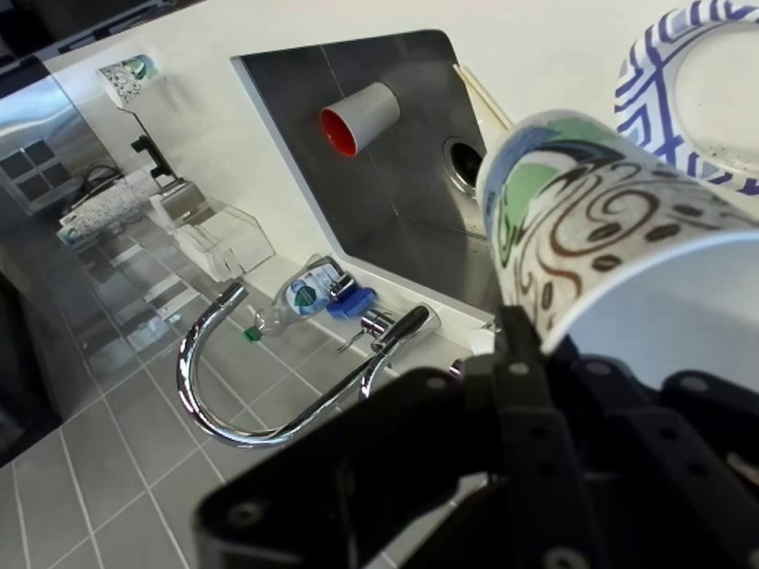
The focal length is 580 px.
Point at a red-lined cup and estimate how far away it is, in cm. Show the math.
Location: (365, 115)
Edge pixels: (326, 138), (397, 102)
Size in the image = √((397 - 326)² + (138 - 102)²) = 80 px
True size ≈ 13.5 cm
Depth = focal length × true size / size in the image = 580 × 13.5 / 80 = 97.9 cm
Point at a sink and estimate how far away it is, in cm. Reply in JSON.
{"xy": [413, 245], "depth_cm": 114.9}
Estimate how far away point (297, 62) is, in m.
1.015
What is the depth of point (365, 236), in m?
1.207
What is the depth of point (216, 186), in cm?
159.8
